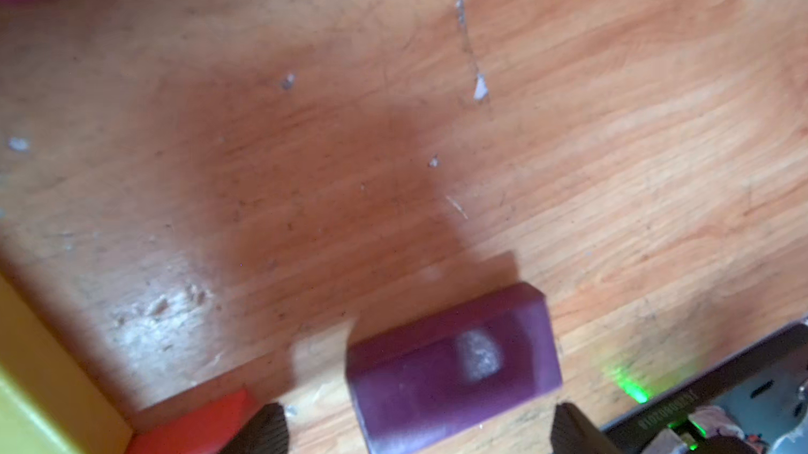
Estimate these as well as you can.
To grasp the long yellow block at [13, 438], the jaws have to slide left.
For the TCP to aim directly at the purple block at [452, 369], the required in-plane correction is 1.0 centimetres to the right and 0.7 centimetres up.
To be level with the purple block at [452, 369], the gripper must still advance 1.0 centimetres.
